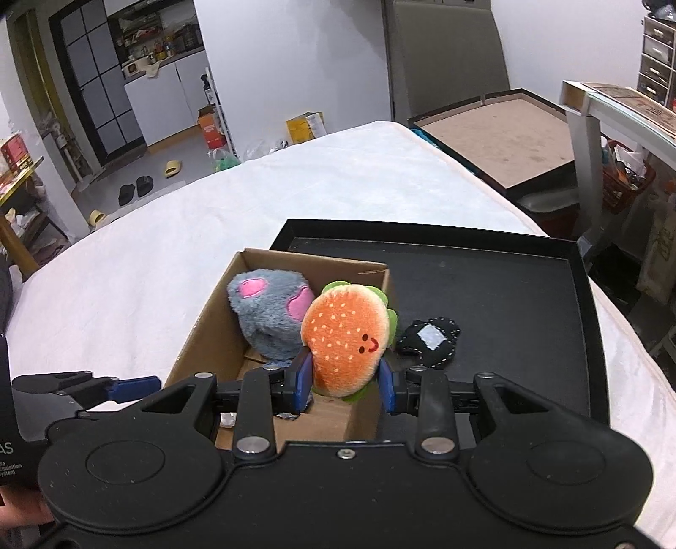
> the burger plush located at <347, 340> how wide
3.9 cm
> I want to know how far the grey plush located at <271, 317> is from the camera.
About 26.7 cm.
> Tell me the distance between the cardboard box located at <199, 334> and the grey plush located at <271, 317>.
It's about 6.7 cm.
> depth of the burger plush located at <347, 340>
Looks like 13.2 cm.
